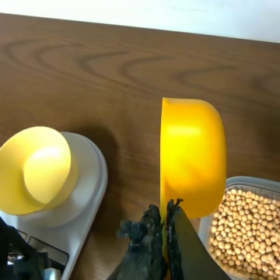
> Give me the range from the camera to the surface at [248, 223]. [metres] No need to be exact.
0.28
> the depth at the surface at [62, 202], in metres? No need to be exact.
0.35
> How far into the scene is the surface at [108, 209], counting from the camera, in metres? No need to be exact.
0.38
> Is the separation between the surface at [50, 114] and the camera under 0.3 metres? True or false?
false
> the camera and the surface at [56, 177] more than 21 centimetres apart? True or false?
true
